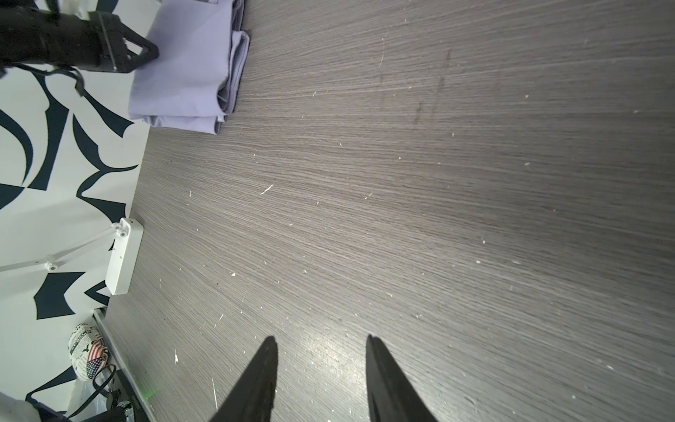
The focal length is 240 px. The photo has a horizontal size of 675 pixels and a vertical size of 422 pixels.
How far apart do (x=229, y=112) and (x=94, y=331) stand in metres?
0.576

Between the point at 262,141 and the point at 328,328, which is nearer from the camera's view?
the point at 328,328

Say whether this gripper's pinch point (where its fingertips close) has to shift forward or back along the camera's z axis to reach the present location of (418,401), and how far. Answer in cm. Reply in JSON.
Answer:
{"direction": "back", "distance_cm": 3.3}

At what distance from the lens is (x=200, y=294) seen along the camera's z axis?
1.197ft

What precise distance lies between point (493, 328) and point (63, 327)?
32.86 inches

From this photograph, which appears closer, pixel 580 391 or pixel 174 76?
pixel 580 391

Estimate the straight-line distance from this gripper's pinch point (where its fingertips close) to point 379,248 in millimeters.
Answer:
132

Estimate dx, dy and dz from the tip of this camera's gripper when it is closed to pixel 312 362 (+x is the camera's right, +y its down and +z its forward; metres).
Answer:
(-0.014, 0.090, 0.144)

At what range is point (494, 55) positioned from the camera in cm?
18.6

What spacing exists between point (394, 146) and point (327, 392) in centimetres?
22.8

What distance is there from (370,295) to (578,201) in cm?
15.7

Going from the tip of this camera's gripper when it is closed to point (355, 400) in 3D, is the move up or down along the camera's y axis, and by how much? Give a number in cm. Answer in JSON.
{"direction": "down", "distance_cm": 10.5}

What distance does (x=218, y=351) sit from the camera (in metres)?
0.324

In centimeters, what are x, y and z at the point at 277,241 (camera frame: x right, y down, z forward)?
(-5.8, 3.3, 28.9)

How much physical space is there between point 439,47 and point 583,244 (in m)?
0.178

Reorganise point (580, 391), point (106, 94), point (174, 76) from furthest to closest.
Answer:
point (106, 94), point (174, 76), point (580, 391)

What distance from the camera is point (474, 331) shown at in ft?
0.555

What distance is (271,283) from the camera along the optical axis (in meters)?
0.285

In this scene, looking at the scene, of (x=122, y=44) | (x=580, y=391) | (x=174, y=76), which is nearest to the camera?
(x=580, y=391)

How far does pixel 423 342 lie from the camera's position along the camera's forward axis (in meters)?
0.186

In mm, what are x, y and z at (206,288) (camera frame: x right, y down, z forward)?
(-181, 108, 360)

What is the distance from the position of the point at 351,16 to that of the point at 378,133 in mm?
147

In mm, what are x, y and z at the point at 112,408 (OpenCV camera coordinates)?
(-365, 313, 403)

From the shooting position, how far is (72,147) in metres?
0.496

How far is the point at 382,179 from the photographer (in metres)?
0.224

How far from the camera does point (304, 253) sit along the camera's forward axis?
0.263 m

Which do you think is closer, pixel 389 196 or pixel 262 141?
pixel 389 196
